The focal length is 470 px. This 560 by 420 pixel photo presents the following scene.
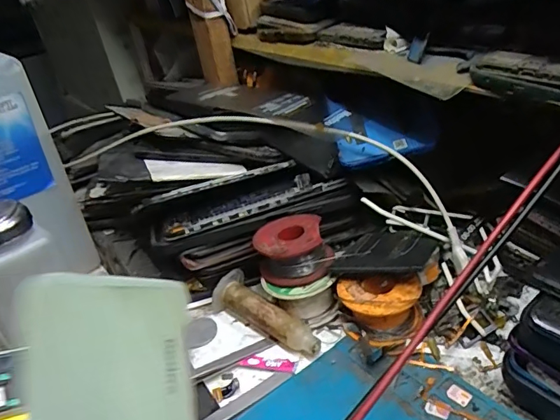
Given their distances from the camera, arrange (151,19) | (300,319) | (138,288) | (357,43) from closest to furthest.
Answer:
(138,288)
(300,319)
(357,43)
(151,19)

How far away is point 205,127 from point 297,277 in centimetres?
15.6

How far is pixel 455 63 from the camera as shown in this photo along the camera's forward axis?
11.47 inches

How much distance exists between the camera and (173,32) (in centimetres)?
60.9

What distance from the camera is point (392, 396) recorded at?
26.6 centimetres

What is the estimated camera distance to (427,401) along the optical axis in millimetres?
258

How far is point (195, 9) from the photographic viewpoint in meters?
0.455

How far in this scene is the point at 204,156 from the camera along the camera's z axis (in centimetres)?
41.1

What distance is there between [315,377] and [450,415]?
8.0cm

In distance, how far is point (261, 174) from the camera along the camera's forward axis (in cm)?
37.7

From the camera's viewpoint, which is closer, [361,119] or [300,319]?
[300,319]

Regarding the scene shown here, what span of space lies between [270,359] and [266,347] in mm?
10

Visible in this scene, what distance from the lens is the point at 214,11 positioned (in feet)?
1.500

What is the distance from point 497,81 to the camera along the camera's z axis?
0.256 metres

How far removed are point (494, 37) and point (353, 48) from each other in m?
0.105

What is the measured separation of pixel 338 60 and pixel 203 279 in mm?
195

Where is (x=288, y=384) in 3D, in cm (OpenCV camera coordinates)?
(0.5, 10.5, 28.5)

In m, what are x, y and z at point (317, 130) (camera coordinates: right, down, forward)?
(0.028, -0.059, 0.347)

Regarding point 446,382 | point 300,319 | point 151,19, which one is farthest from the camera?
point 151,19

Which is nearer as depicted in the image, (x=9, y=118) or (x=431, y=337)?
(x=431, y=337)

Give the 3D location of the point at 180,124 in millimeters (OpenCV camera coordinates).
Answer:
(-83, -71, 402)

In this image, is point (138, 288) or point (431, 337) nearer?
point (138, 288)

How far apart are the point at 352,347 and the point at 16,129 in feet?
0.922
